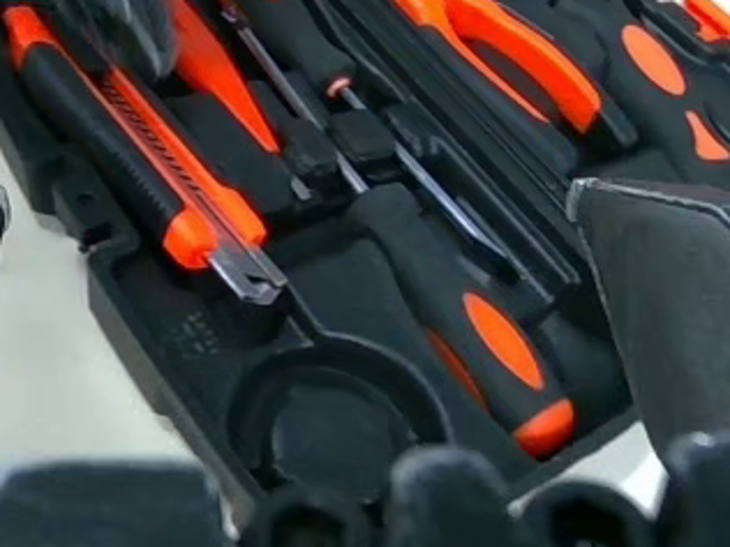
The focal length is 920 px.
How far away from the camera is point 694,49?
0.37m

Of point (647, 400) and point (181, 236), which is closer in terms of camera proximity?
point (647, 400)

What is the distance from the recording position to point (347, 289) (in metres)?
0.26

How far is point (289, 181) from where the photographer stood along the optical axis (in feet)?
0.93

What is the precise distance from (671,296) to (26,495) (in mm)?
60

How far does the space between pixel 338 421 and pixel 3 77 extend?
0.482ft

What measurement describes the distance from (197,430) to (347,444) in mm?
39

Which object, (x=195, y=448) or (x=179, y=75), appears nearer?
(x=195, y=448)

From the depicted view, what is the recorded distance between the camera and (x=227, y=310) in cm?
25.0

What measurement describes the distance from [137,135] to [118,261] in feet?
0.14

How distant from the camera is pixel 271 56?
31.5cm

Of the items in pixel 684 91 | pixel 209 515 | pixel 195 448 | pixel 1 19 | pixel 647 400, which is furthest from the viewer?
pixel 684 91

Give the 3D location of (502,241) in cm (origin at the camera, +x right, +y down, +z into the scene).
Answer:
(4.2, -1.1, 29.2)

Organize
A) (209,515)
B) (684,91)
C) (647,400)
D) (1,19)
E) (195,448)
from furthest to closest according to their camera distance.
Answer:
(684,91) > (1,19) > (195,448) > (647,400) > (209,515)

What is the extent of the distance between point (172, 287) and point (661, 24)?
239 millimetres

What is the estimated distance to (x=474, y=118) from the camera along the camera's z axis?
1.024ft

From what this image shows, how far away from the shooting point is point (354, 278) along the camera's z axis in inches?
10.45

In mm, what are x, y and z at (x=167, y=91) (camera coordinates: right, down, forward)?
(-65, -61, 295)

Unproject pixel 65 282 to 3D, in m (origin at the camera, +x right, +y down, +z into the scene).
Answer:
(-0.086, 0.003, 0.257)

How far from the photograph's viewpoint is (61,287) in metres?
0.26

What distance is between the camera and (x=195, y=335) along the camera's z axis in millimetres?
241

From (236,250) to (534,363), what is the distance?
88 millimetres

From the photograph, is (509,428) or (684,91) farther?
(684,91)
